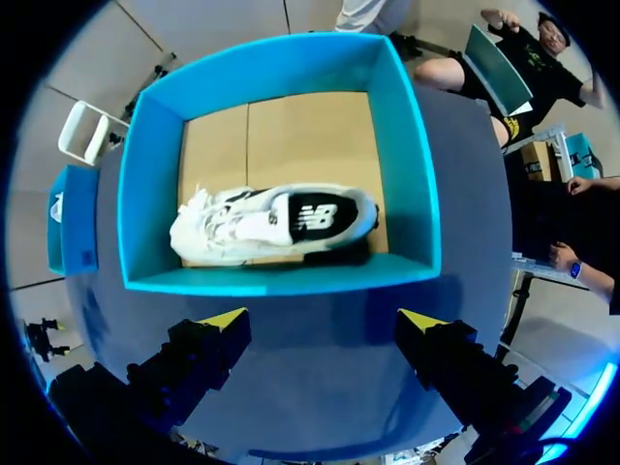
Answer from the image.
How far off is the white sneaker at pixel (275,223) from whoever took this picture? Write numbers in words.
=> twenty centimetres
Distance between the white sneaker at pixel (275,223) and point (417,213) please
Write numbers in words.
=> fifteen centimetres
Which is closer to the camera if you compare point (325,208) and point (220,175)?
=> point (325,208)
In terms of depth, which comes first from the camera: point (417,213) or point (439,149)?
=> point (417,213)
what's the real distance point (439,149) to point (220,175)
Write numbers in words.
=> thirty-eight centimetres
